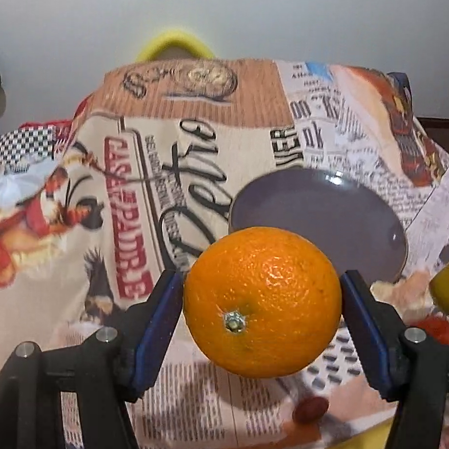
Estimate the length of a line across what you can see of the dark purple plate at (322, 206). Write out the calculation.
Real size ≈ 19.5 cm
Edge pixels: (244, 187), (407, 249)
Size in pixels = √((407 - 244)² + (249 - 187)²) = 174 px
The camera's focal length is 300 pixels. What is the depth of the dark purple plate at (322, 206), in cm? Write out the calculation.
Distance = focal length · real size / size in pixels = 300 · 19.5 / 174 = 33.6 cm
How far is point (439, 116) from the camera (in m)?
1.761
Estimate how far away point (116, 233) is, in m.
0.286
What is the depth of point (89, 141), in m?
0.348
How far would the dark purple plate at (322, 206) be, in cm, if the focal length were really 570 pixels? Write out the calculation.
Distance = focal length · real size / size in pixels = 570 · 19.5 / 174 = 63.9 cm
